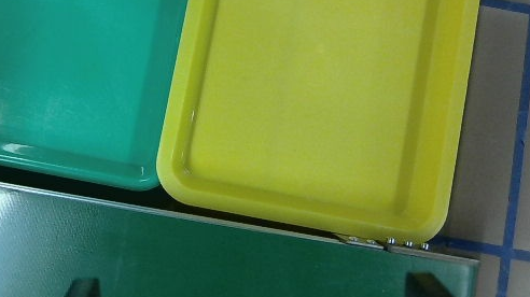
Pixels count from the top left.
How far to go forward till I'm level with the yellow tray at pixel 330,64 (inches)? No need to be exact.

13

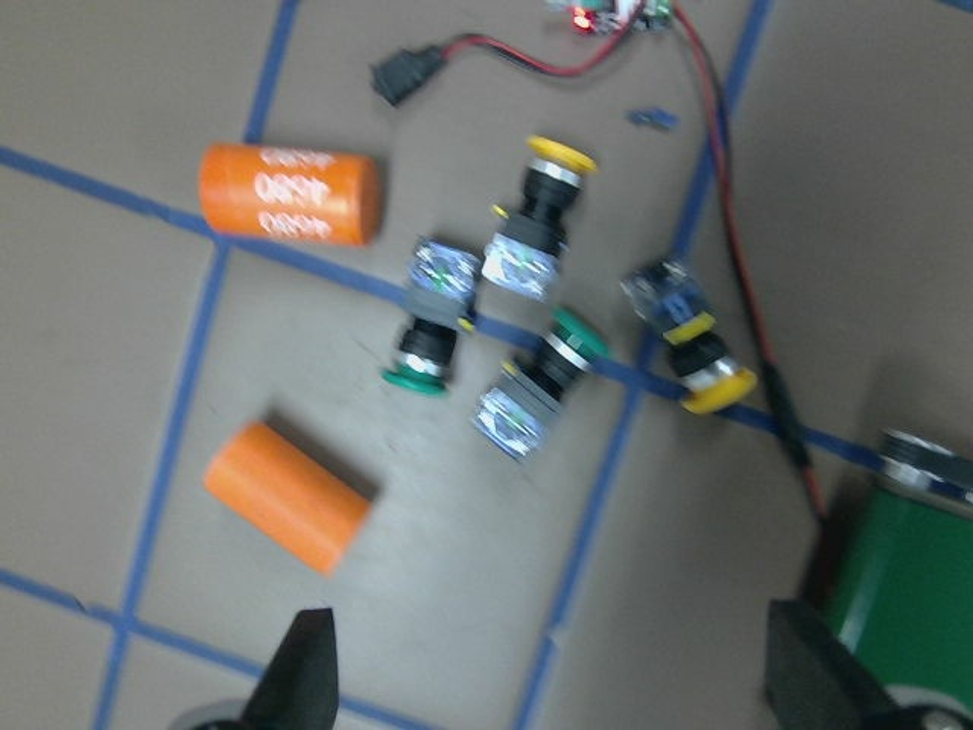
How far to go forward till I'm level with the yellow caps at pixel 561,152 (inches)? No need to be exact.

9

